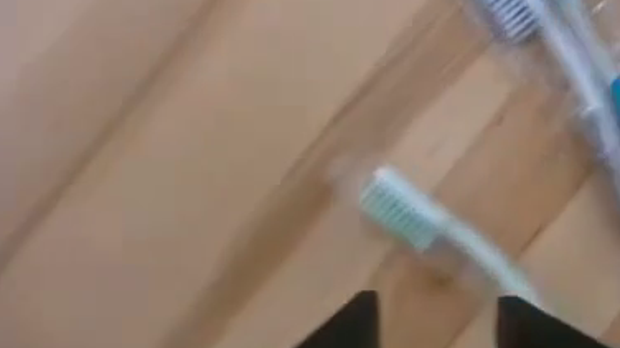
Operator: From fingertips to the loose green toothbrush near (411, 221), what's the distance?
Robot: The fingertips are 11.0 centimetres from the loose green toothbrush near (411, 221).
